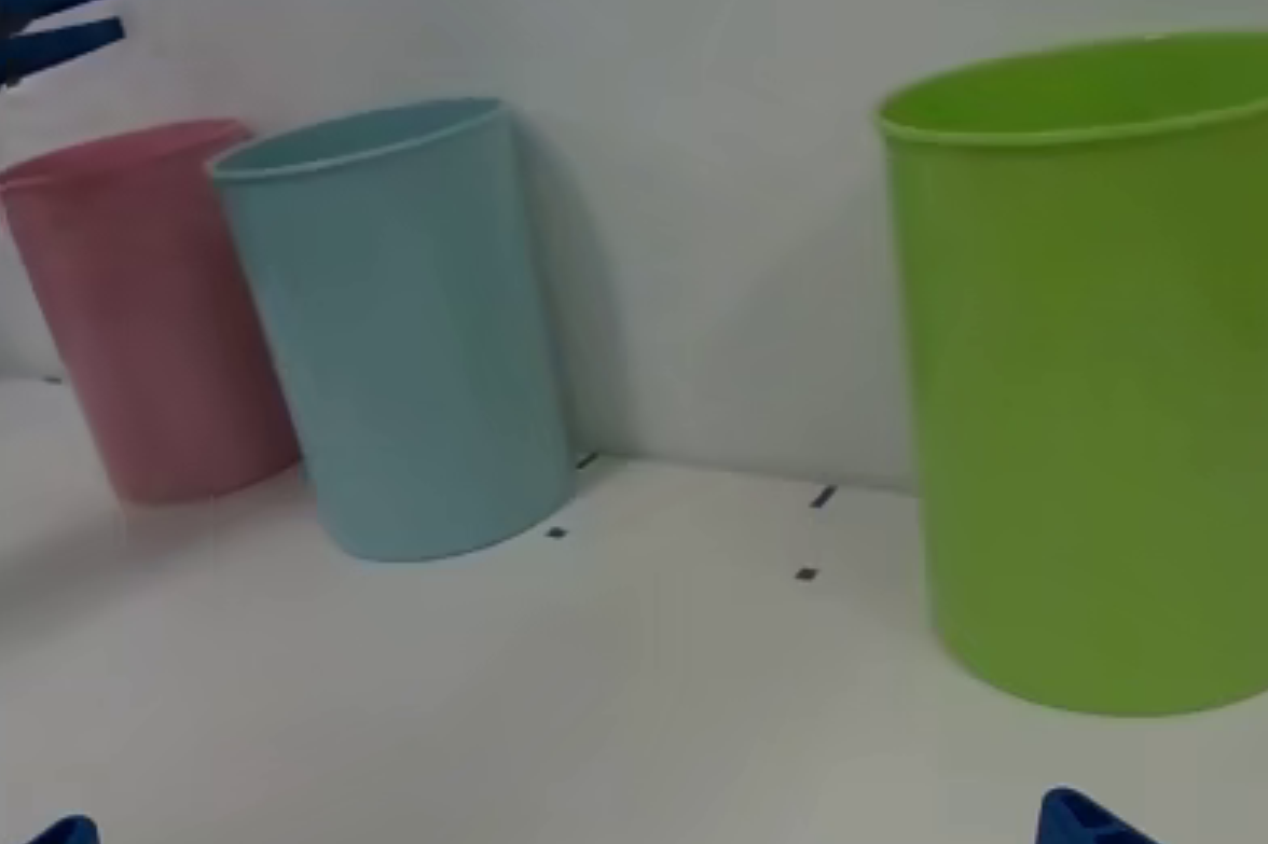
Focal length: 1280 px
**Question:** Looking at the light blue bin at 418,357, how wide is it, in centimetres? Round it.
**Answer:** Approx. 15 centimetres.

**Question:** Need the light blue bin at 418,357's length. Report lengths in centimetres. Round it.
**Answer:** Approx. 25 centimetres.

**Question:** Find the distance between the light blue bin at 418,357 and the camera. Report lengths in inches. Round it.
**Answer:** Approx. 25 inches.

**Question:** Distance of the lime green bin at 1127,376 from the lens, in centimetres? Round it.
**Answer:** Approx. 40 centimetres.

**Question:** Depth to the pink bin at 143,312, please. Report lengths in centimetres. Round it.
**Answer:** Approx. 74 centimetres.

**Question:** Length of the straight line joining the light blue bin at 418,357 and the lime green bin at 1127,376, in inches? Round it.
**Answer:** Approx. 13 inches.

